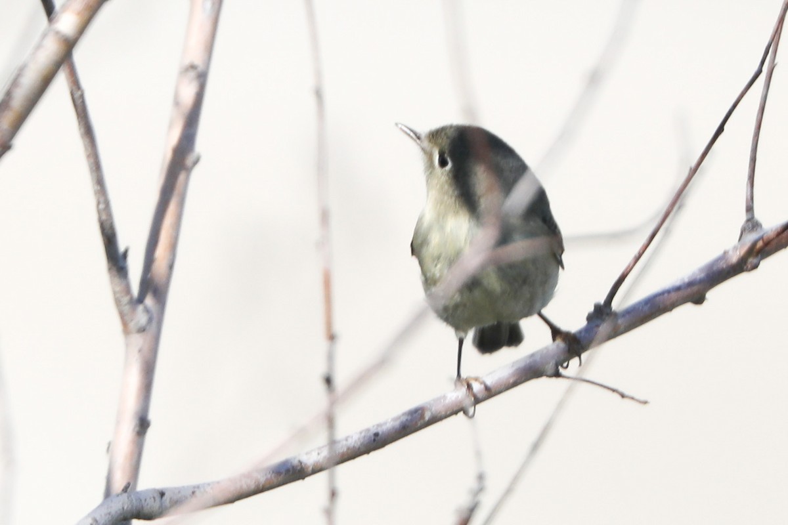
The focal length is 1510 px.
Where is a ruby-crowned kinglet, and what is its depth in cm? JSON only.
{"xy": [472, 213], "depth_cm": 50.5}
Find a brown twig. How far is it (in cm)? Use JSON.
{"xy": [602, 386], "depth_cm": 38.9}
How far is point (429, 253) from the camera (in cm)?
52.2
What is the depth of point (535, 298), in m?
0.513
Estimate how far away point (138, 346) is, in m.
0.381
